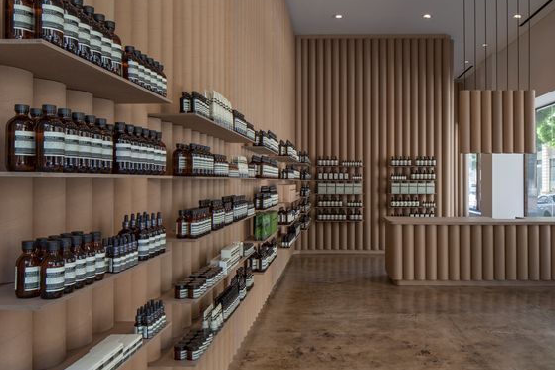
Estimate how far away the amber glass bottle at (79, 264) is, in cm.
145.4
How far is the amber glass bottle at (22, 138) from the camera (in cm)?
132.7
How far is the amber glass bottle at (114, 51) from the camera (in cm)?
176.3
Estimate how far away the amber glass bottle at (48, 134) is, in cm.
136.0
